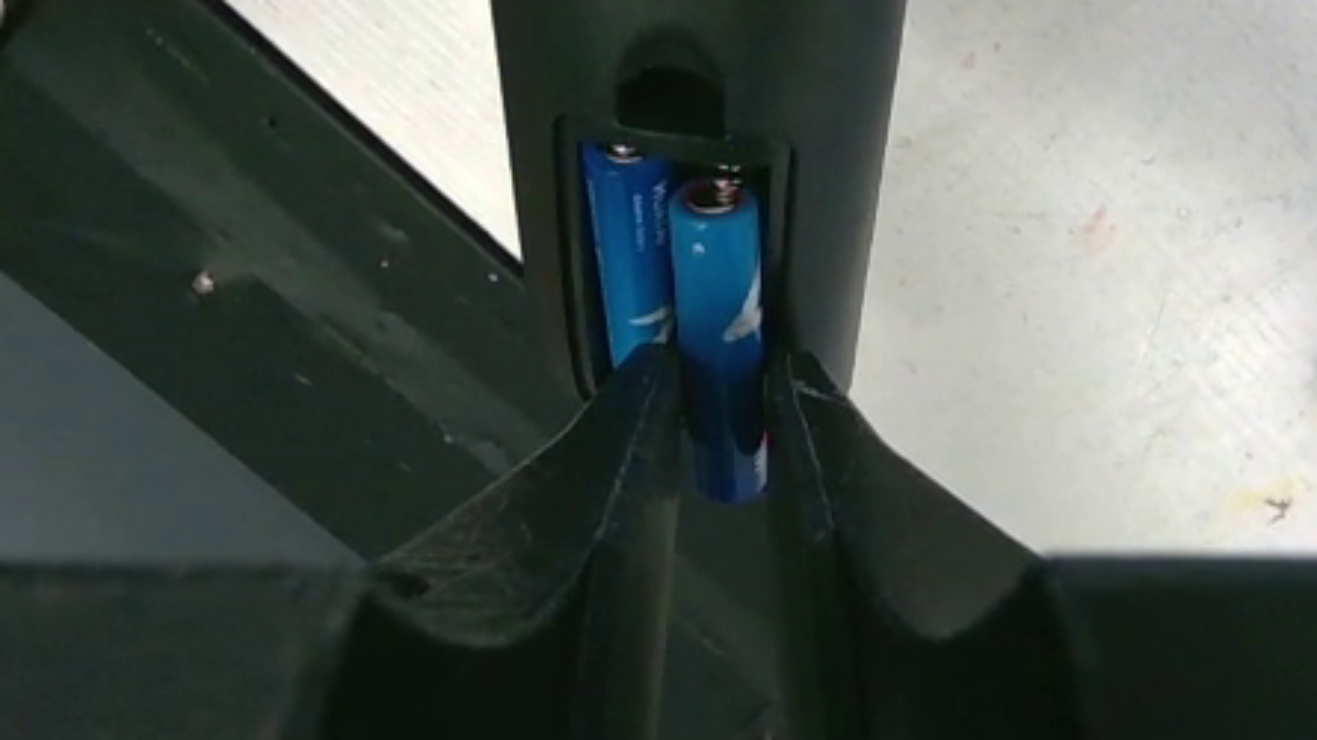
pixel of the blue battery: (x=723, y=309)
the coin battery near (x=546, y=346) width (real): coin battery not found
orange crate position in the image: no orange crate visible
